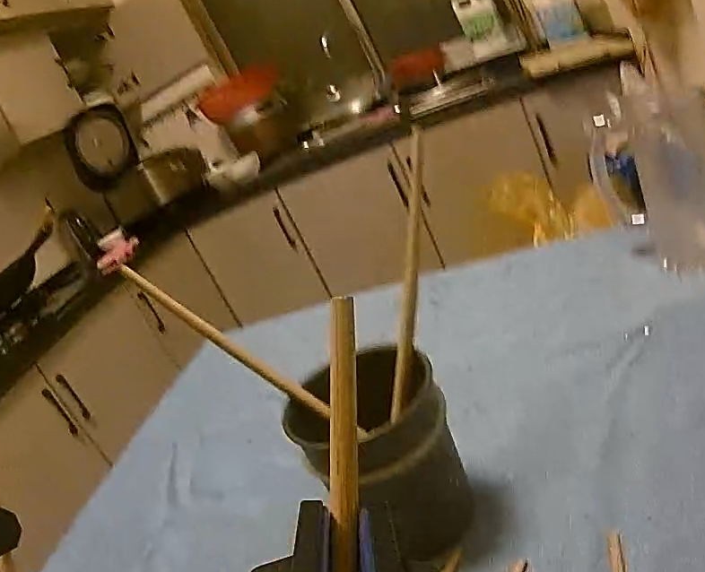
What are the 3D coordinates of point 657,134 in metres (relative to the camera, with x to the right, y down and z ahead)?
(0.241, -0.130, 0.383)

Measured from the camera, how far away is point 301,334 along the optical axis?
621 mm

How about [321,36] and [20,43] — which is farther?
[321,36]

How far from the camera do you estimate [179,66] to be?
2.013 m

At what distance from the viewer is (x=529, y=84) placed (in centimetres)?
130.6

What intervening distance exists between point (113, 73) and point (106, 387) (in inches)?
58.05

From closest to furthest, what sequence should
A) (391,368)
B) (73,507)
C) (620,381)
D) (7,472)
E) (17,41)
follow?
(391,368)
(620,381)
(7,472)
(73,507)
(17,41)

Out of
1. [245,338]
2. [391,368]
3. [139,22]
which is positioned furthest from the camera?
[139,22]

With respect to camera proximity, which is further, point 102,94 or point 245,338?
point 102,94

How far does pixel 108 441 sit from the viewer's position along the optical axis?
47.37 inches

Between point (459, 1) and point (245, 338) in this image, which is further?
point (459, 1)

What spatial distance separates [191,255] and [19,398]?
810 mm

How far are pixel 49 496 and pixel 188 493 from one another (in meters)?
0.809

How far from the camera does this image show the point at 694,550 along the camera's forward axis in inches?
8.18

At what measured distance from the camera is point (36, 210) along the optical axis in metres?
1.792

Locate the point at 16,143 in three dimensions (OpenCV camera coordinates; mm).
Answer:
(-1038, -492, 1467)

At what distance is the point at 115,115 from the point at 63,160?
1.141ft

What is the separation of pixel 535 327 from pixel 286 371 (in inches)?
9.95

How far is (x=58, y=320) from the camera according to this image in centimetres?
118.9

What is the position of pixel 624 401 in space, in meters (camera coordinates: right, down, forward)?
(0.179, 0.070, 0.324)

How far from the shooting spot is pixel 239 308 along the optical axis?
6.006 ft

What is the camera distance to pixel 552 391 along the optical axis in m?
0.366

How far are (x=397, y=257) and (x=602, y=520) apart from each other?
1387 millimetres
